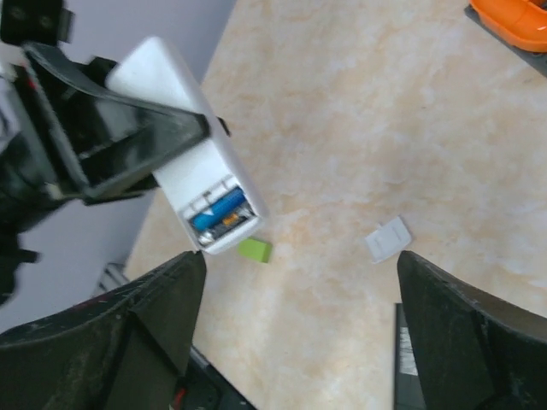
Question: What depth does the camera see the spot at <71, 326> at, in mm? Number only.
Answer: 77

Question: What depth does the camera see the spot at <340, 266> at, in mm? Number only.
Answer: 415

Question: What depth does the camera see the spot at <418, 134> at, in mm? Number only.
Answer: 392

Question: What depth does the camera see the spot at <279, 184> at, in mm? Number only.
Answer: 511

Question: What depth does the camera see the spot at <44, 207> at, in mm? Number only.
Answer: 287

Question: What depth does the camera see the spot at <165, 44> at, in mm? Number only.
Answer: 224

